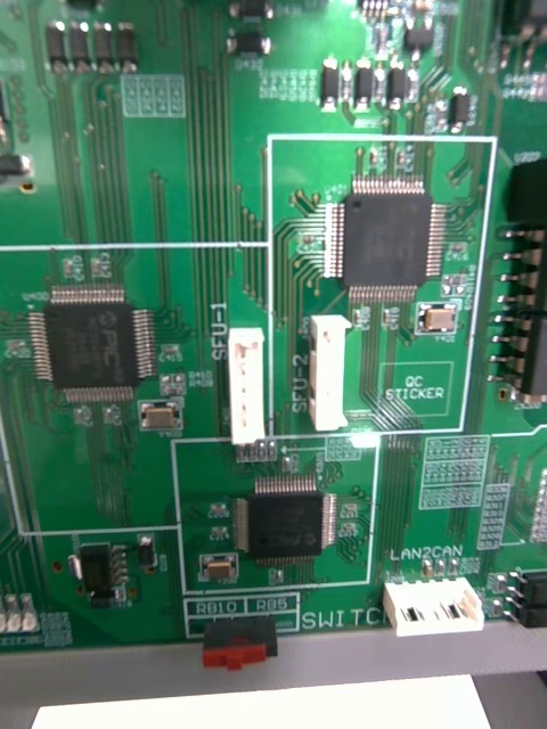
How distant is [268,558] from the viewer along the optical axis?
6.1cm

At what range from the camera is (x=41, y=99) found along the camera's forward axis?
0.044 metres

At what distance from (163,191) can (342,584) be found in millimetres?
56

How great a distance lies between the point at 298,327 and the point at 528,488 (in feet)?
0.130

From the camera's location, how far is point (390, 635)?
2.63 inches

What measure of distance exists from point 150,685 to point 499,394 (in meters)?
0.065

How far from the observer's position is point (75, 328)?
5.0 cm

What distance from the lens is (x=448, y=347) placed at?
0.054m

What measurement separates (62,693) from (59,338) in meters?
0.054

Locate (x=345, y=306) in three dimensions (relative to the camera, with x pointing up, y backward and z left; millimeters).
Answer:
(7, -52, -9)

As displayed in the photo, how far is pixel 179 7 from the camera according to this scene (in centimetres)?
4.3

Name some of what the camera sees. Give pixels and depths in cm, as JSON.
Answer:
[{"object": "board", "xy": [170, 172], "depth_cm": 4.7}]

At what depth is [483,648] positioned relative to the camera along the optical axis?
69mm

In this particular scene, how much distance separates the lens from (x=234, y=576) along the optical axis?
0.061 meters

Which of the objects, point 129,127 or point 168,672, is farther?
point 168,672

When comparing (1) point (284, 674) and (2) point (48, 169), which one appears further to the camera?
(1) point (284, 674)

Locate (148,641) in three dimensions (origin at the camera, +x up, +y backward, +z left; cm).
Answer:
(-4.0, -6.4, 1.7)
